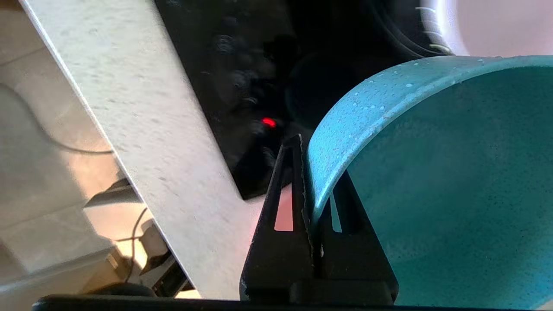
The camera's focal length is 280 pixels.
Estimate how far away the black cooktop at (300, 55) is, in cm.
25.6
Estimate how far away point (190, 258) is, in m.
0.336
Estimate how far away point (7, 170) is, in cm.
111.0
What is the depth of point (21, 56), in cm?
98.3
